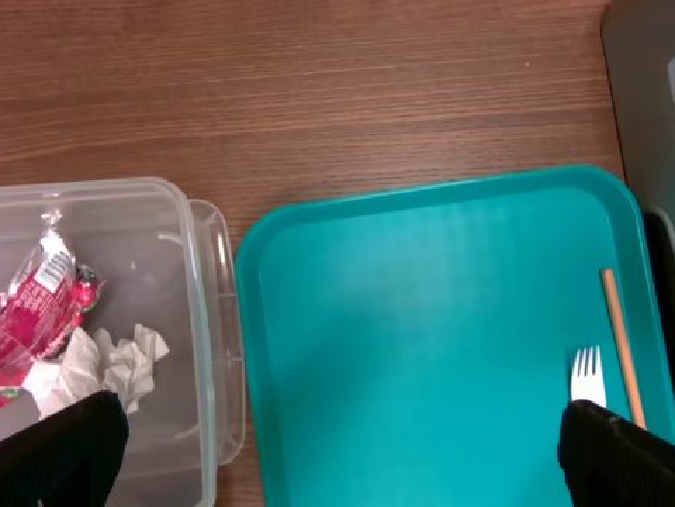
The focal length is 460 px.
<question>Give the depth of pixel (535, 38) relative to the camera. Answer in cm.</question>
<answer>Approx. 35.9 cm.</answer>
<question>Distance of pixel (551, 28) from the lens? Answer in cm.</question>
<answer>Approx. 36.0 cm.</answer>
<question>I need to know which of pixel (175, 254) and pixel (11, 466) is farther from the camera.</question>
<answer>Pixel (175, 254).</answer>
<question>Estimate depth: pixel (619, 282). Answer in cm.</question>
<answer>Approx. 34.5 cm.</answer>
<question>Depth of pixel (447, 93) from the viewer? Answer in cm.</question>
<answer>Approx. 35.4 cm.</answer>
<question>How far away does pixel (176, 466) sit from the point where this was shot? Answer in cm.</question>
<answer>Approx. 32.4 cm.</answer>
